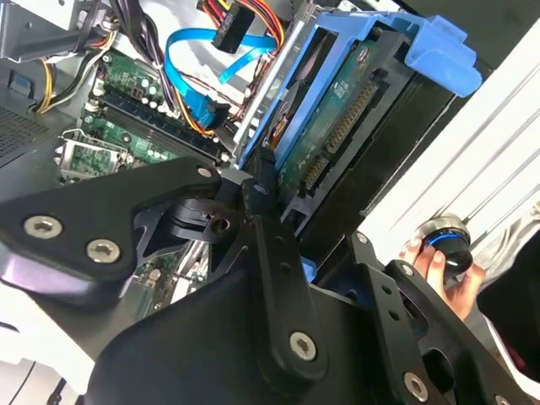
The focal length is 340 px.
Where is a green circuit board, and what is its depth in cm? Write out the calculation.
Pixel: (343, 101)
Opposite edges: (281, 203), (376, 49)
Apparent span = √((376 - 281)² + (203 - 49)²) = 181 px
Real span ≈ 5.9 cm
Depth = focal length · real span / apparent span = 340 · 5.9 / 181 = 11.1 cm
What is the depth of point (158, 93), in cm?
34.5
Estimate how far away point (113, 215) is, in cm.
7.4
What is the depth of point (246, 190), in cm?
11.4
